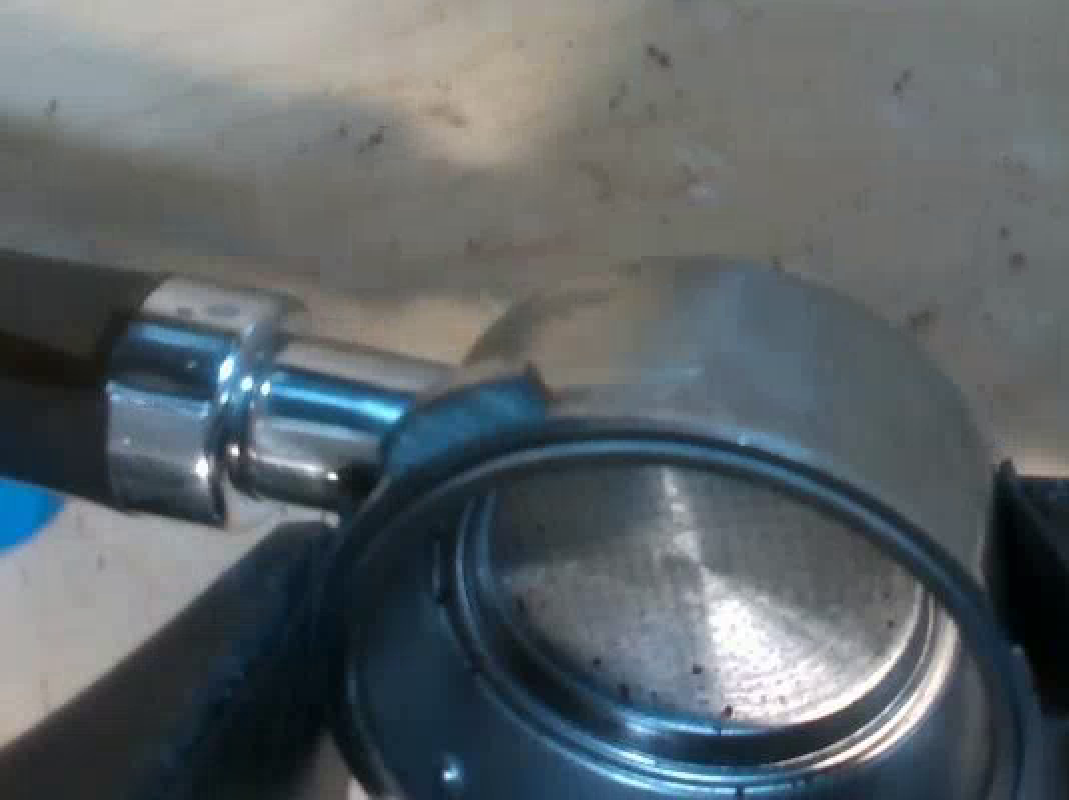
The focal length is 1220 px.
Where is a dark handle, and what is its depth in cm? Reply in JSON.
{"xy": [65, 311], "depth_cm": 12.8}
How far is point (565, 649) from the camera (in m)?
0.125
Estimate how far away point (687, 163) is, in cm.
13.6
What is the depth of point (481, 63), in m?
0.137
